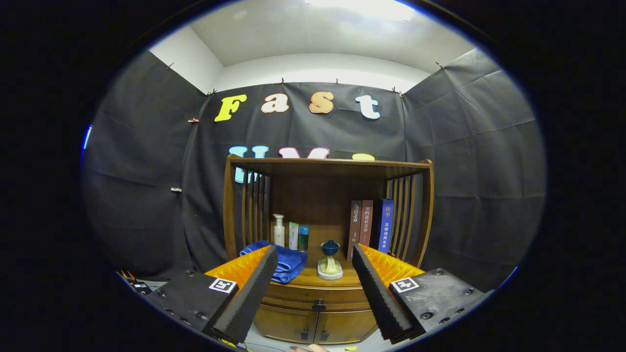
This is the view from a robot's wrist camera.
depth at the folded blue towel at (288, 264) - 38.6 cm
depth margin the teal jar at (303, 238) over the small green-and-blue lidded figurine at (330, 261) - 15.8 cm
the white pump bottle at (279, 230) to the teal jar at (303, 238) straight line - 10.4 cm
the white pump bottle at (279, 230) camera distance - 59.1 cm
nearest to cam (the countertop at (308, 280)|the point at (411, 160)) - the countertop at (308, 280)
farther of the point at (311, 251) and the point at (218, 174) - the point at (218, 174)
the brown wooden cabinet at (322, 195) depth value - 71.3 cm
